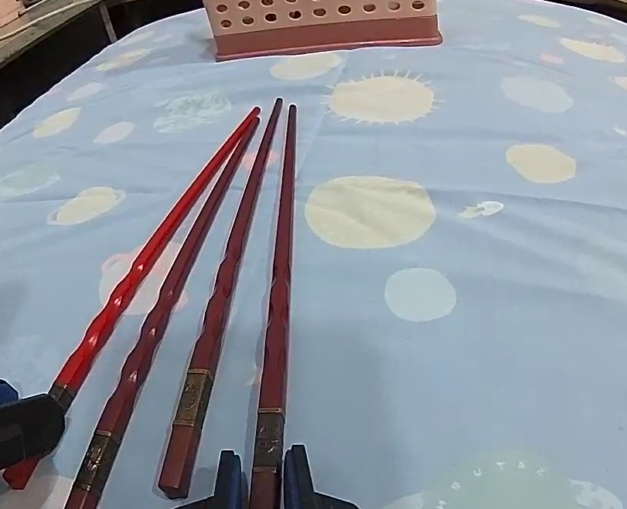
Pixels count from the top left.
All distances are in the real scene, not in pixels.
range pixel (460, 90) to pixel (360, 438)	227 mm
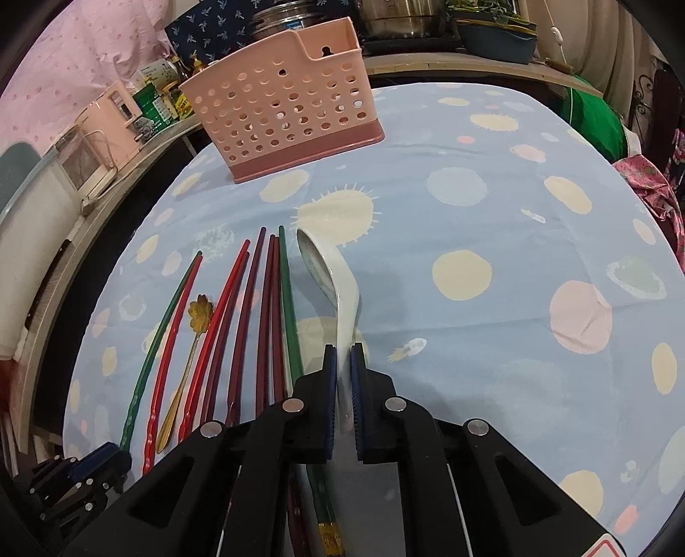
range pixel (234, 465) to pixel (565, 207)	245 mm
